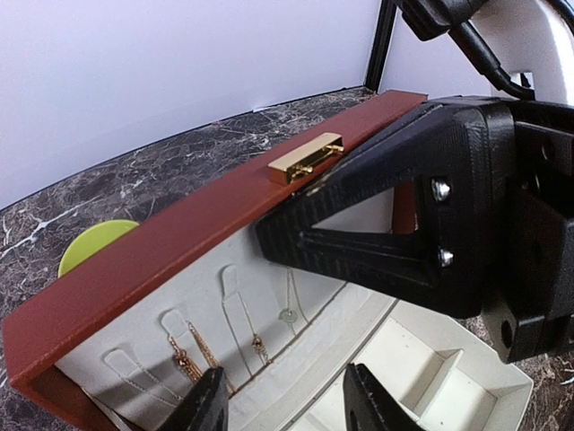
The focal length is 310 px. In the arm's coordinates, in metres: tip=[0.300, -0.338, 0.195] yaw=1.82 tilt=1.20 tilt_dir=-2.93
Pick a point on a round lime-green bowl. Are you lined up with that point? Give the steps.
Round lime-green bowl: at (100, 235)
Going straight down, the gripper lands at: (270, 419)
Offset right in the image ≈ -0.187 m
Offset up in the image ≈ 0.168 m
Image right, in the arm's axes = (cos(yaw), sin(yaw)) = (cos(1.82), sin(1.82)) = (-0.247, 0.969)
Image up, in the arm's axes = (-sin(yaw), cos(yaw)) = (-0.969, -0.247)
Move = offset right × image right + offset up × image up = -0.187 × (-0.247, 0.969) + 0.168 × (-0.969, -0.247) = (-0.117, -0.223) m
Target = tip + move = (0.300, -0.338) + (-0.117, -0.223) = (0.183, -0.561) m
Length of the move = √((-0.117)² + (-0.223)²) = 0.252 m
Lined up (within 0.02 m)? 0.252 ≥ 0.02, so no
